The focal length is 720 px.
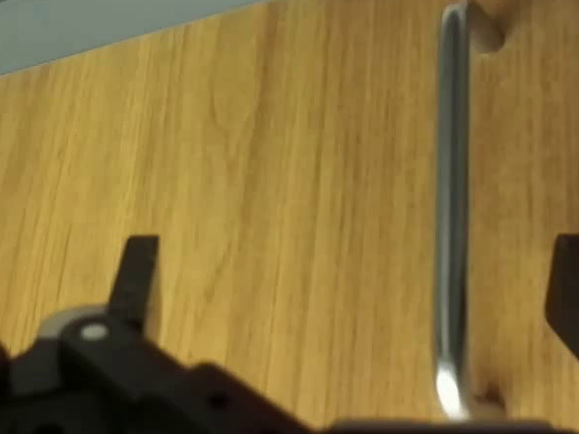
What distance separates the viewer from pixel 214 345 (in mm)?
240

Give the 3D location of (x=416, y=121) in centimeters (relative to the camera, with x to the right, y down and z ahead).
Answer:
(3.8, -2.9, 22.3)

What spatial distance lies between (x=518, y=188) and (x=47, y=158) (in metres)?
0.20

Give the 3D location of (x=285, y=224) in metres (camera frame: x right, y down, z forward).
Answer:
(-0.002, 0.002, 0.238)

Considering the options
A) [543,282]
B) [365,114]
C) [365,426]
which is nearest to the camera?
[365,426]

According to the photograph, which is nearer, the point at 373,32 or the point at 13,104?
the point at 373,32

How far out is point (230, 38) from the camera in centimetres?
27.2

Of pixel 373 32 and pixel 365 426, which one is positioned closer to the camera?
pixel 365 426

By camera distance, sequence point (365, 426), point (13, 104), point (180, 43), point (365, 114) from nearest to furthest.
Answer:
1. point (365, 426)
2. point (365, 114)
3. point (180, 43)
4. point (13, 104)

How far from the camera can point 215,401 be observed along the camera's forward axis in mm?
93

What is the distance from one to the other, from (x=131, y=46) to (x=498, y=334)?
192mm

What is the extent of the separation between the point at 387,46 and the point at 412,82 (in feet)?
0.05

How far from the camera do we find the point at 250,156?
0.25m

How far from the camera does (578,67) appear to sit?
20.6 centimetres

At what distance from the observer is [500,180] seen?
20.7cm

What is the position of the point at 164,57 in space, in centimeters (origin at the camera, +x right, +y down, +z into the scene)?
(-5.1, -6.6, 29.0)

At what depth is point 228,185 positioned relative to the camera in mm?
255

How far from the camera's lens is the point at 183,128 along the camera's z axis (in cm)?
27.4

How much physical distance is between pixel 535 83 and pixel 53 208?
19.8cm

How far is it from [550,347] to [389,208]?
5.7 centimetres

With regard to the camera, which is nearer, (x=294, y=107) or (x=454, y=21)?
(x=454, y=21)

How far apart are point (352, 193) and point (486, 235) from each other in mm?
43

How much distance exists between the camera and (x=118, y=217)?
0.28m
